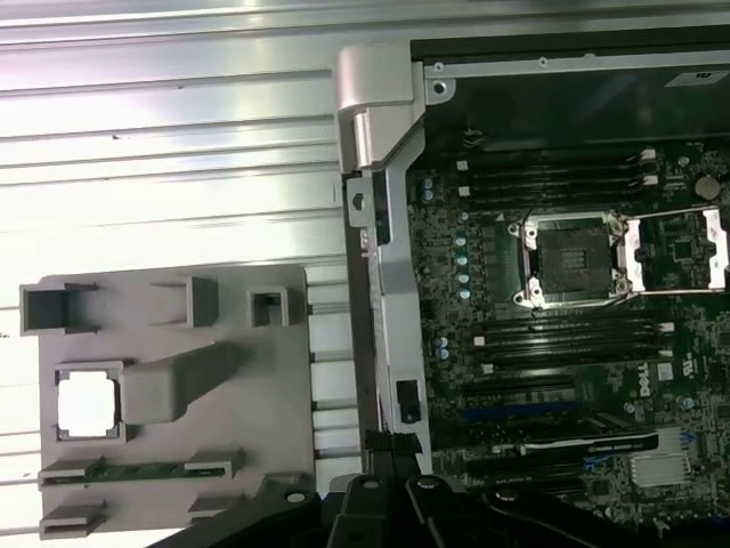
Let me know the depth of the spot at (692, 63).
It's roughly 21.7 centimetres from the lens.
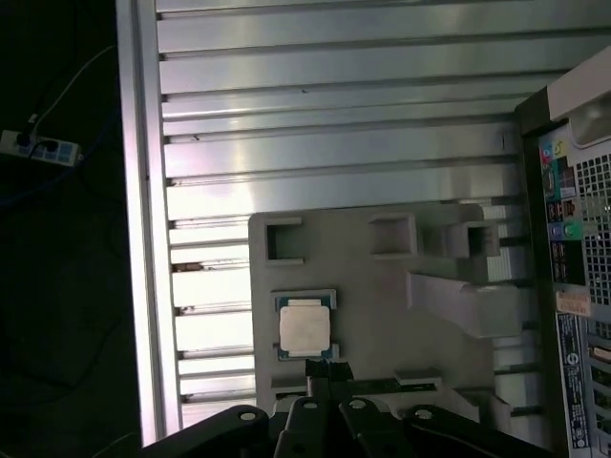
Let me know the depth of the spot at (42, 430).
It's roughly 112.6 centimetres from the lens.
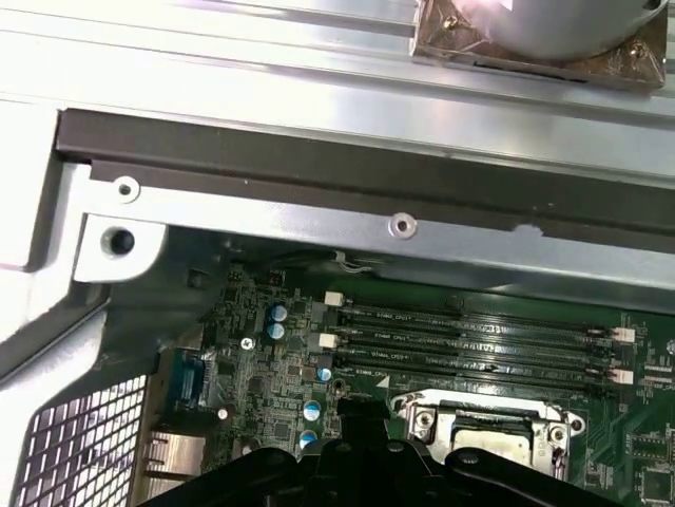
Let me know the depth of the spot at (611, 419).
It's roughly 22.2 centimetres from the lens.
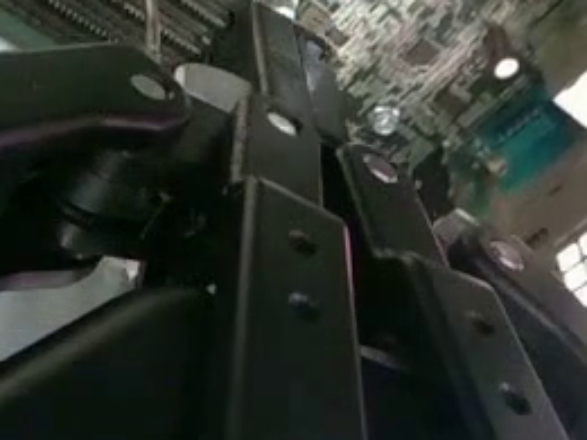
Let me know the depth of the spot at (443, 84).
It's roughly 22.9 centimetres from the lens.
